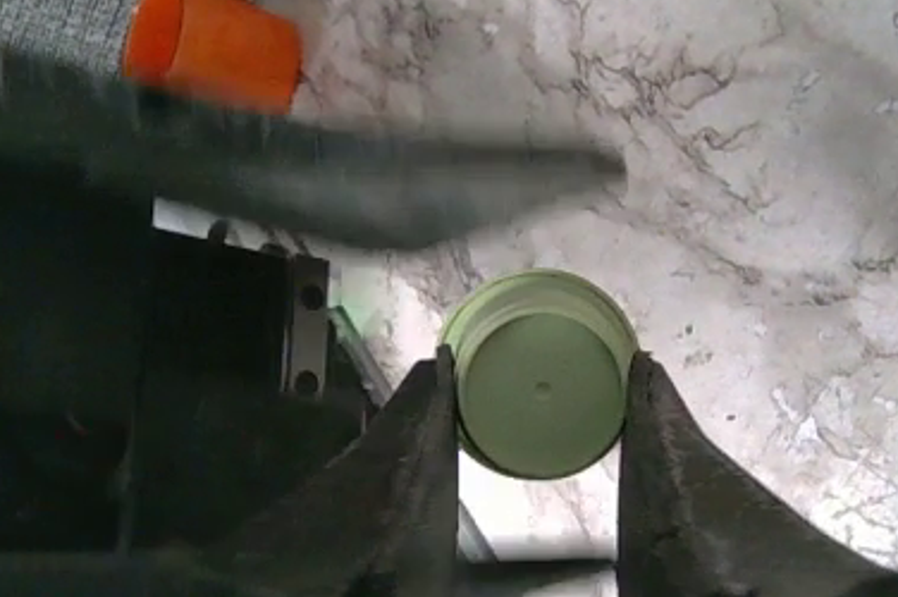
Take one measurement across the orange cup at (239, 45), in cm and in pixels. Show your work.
Real size ≈ 11.4 cm
Opposite edges: (132, 20), (302, 60)
Apparent size = √((302 - 132)² + (60 - 20)²) = 175 px
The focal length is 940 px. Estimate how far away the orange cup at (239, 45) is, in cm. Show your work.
Distance = focal length · real size / apparent size = 940 · 11.4 / 175 = 61.2 cm
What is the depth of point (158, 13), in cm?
60.3
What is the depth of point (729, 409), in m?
0.349
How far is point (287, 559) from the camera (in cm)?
7.3
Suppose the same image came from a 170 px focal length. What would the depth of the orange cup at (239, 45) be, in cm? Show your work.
Distance = focal length · real size / apparent size = 170 · 11.4 / 175 = 11.1 cm
